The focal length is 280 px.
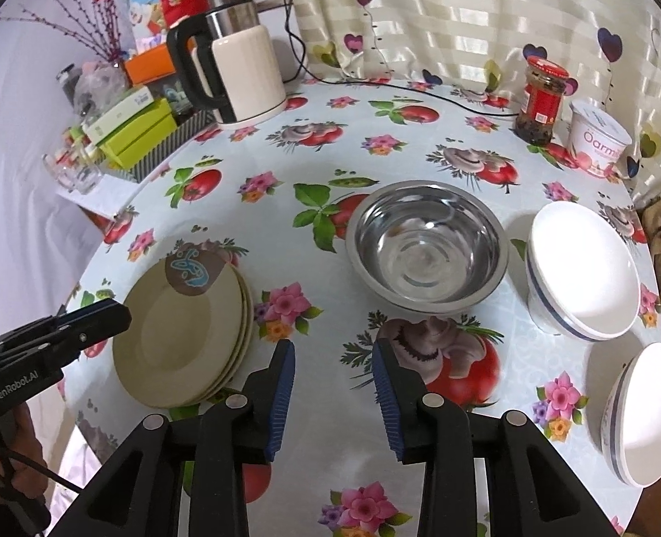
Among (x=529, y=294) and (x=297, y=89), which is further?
(x=297, y=89)

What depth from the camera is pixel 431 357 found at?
0.194 metres

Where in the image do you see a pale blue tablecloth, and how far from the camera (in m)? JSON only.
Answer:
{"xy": [331, 113], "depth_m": 0.424}

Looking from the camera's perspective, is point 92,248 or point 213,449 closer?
point 213,449

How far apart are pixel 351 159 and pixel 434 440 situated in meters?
0.329

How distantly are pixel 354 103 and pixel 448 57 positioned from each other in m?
0.209

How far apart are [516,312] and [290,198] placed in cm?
25.9

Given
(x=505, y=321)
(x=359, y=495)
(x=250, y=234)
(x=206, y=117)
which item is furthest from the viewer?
(x=206, y=117)

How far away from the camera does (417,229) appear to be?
25.0 centimetres

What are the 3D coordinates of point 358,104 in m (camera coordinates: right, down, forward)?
(0.049, -0.287, 0.434)

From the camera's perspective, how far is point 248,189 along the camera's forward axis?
33.6 cm

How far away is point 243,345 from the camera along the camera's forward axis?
20.6 centimetres

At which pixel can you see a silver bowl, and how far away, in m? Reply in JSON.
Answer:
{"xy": [428, 249], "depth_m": 0.245}

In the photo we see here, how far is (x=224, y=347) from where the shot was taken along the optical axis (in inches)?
7.57

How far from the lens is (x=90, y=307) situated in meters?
0.147

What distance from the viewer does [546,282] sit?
135 millimetres

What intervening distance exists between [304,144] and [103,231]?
1033 millimetres

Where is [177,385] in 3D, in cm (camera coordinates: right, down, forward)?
(-11.9, 9.1, 18.3)

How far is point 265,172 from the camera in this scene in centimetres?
34.9
